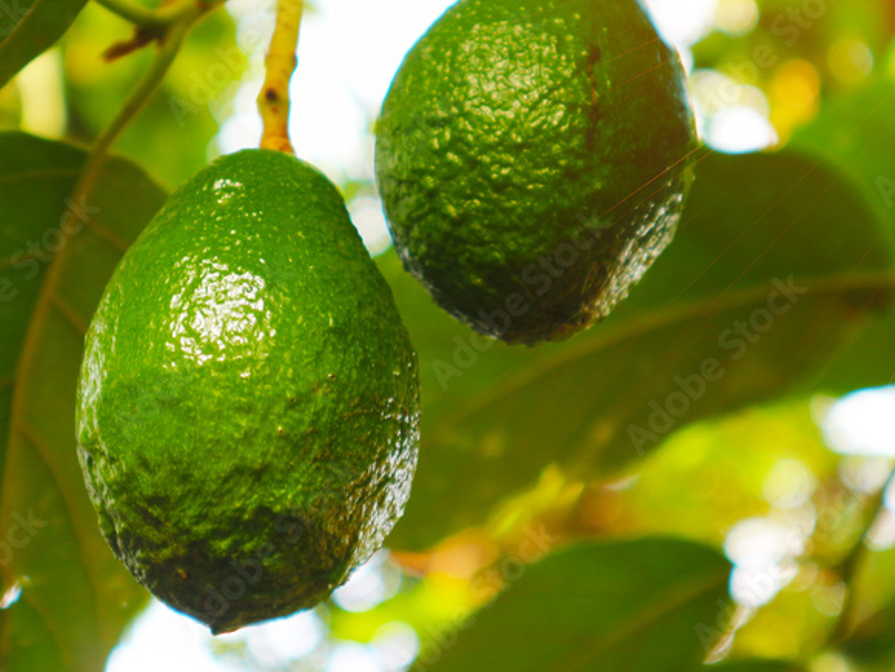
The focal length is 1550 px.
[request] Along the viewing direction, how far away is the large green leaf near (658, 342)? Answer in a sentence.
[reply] The distance from the camera to the large green leaf near (658, 342) is 44.3 cm.
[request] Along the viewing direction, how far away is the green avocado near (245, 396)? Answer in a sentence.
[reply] The distance from the camera to the green avocado near (245, 396) is 28.3 cm.
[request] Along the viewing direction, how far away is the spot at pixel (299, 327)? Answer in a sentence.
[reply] The distance from the camera to the spot at pixel (299, 327) is 28.9 cm.
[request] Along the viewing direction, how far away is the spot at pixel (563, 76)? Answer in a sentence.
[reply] The distance from the camera to the spot at pixel (563, 76) is 30.6 cm.
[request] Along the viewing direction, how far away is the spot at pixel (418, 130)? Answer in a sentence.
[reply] The distance from the camera to the spot at pixel (418, 130) is 31.4 cm.
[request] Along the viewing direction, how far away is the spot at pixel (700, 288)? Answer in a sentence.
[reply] The distance from the camera to the spot at pixel (700, 288) is 43.5 cm.
